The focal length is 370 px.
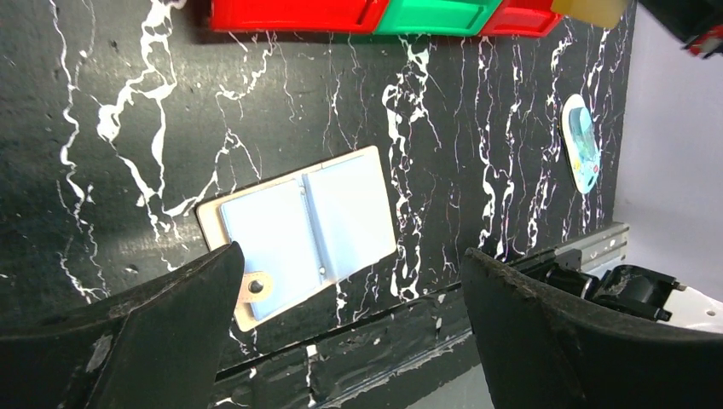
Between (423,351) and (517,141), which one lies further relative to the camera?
(517,141)

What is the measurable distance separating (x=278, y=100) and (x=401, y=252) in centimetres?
18.8

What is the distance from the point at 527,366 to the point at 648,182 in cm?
75.0

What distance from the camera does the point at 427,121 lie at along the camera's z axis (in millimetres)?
363

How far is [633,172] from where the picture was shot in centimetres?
67.2

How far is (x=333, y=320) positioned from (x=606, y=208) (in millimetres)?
574

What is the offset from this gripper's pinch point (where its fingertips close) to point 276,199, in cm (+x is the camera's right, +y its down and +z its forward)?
(-5.6, -2.4, 12.6)

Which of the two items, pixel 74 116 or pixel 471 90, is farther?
pixel 471 90

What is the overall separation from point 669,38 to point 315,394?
760 millimetres

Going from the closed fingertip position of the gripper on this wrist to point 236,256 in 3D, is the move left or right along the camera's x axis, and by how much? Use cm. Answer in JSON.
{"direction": "left", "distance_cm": 4.4}

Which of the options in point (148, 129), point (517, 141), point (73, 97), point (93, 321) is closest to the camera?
point (93, 321)

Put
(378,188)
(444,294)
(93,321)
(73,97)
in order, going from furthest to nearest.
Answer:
(444,294) > (378,188) > (73,97) > (93,321)

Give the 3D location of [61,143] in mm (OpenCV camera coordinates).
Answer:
(-164, -36, 203)

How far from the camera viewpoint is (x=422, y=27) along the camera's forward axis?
298 mm

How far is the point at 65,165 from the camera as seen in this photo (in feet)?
0.675

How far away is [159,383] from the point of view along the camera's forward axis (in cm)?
8.7

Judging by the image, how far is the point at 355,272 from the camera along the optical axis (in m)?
0.339

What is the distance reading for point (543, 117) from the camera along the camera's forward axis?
0.483m

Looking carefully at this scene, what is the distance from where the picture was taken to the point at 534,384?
0.290ft

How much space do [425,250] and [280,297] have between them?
0.554 feet

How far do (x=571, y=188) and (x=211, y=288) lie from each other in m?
0.584

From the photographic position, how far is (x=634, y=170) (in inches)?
26.42

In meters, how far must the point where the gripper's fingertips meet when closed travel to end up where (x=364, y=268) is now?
0.200

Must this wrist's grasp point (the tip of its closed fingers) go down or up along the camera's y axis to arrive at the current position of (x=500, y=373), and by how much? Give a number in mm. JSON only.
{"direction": "down", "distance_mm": 31}

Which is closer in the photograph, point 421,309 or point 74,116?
point 74,116

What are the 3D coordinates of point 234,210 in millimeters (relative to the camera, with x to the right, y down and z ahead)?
(-84, 2, 256)

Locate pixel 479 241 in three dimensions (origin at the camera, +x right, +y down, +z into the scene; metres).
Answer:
(0.150, 0.040, 0.443)
